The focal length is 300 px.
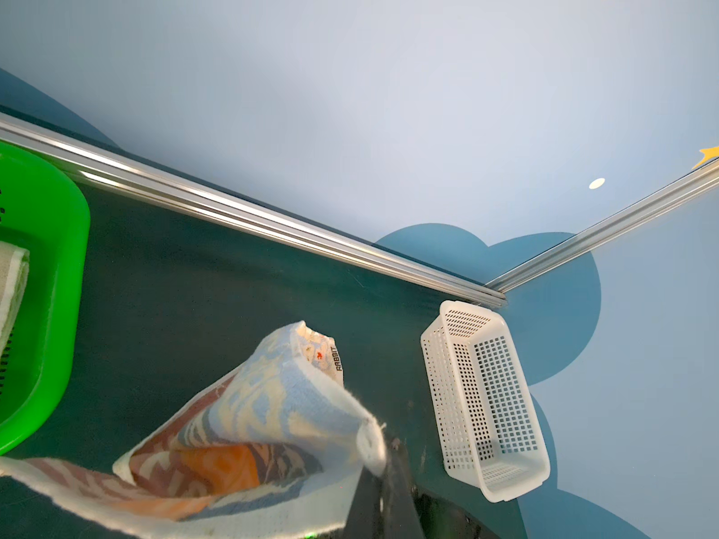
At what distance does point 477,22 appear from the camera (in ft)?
1.01

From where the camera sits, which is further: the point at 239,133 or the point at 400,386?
the point at 400,386

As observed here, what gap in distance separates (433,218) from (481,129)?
18.3 cm

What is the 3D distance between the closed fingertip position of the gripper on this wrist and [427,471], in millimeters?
531

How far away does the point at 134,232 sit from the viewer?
417mm

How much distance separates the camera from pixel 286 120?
0.40 meters

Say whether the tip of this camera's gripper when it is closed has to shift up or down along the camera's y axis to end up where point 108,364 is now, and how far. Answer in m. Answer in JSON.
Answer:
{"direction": "down", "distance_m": 0.044}

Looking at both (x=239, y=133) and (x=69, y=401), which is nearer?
(x=69, y=401)

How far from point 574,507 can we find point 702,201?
0.59m

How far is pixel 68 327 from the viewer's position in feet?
0.88

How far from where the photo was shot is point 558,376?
63.3 centimetres

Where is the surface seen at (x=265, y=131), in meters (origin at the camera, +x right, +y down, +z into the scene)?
(-0.122, -0.168, 0.413)

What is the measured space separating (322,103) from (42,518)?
0.47 metres

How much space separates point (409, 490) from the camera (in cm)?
7.5

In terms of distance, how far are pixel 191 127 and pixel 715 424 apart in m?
0.88

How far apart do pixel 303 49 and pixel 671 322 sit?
27.89 inches

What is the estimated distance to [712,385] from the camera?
1.450 ft

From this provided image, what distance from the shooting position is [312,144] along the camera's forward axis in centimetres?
43.4

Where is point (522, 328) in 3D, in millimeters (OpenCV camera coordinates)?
(405, 137, 716)

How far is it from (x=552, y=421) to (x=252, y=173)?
0.75 metres

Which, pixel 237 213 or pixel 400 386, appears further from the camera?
pixel 400 386

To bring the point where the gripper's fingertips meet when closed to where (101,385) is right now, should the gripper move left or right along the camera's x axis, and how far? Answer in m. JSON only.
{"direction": "left", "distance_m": 0.279}

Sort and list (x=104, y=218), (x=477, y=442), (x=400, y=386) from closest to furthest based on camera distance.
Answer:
(x=104, y=218), (x=400, y=386), (x=477, y=442)

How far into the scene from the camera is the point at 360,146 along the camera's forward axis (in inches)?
17.15

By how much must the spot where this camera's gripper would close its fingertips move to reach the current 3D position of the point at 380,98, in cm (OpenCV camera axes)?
(2.1, -25.0, 28.4)

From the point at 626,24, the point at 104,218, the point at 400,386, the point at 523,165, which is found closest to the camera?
the point at 626,24

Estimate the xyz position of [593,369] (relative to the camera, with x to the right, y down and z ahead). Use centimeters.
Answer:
(48.4, 19.4, 58.1)
